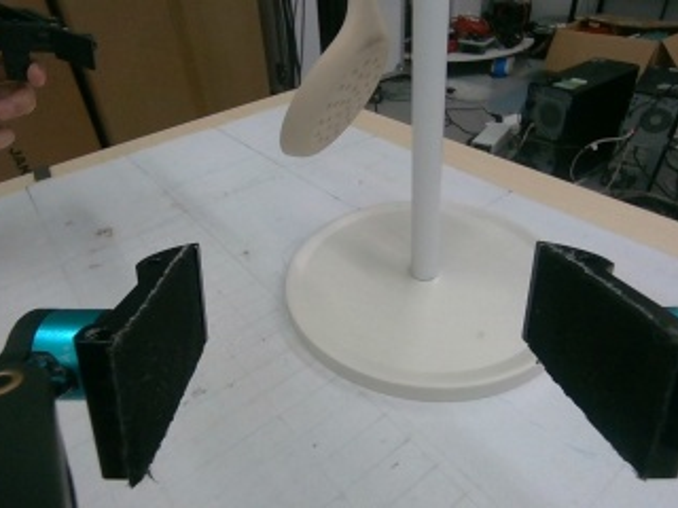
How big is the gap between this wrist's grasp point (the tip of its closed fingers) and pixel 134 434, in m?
0.06

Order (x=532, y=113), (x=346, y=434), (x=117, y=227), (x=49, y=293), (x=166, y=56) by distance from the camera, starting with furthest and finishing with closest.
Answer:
(x=166, y=56), (x=532, y=113), (x=117, y=227), (x=49, y=293), (x=346, y=434)

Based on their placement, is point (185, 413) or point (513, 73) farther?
point (513, 73)

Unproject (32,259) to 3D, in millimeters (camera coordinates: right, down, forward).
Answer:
(-289, 5, 419)

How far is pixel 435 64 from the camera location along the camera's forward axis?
0.832 feet

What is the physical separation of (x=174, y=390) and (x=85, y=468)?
214 millimetres

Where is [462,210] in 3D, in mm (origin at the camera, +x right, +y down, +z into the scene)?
(110, -39, 416)

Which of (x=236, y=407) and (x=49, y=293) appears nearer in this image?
(x=236, y=407)

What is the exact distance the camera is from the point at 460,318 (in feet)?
1.01

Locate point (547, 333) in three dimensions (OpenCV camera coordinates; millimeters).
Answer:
(44, 17, 100)

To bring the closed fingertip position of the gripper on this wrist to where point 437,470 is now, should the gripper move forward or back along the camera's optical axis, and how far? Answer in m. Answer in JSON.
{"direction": "forward", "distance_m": 0.126}

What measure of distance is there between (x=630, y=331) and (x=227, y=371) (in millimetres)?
261

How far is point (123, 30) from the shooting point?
1.69m

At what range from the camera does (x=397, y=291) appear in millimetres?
335

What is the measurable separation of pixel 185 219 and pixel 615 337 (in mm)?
434

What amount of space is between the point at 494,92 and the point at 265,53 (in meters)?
1.51

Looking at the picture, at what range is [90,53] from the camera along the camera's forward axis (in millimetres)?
362

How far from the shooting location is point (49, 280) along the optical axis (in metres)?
0.39

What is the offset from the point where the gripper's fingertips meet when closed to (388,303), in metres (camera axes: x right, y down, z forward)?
(0.031, 0.028, 0.212)

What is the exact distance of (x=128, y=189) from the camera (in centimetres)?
52.2

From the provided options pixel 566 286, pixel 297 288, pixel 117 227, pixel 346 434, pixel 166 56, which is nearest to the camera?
pixel 566 286

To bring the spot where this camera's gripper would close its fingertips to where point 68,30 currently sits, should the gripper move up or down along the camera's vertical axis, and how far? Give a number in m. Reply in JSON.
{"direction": "up", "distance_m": 0.185}

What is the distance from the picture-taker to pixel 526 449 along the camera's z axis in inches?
9.67

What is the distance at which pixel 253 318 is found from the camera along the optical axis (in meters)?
0.34

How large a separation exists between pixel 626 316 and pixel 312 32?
1.71 meters

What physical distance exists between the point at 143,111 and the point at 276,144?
5.027 ft

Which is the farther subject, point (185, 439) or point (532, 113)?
point (532, 113)
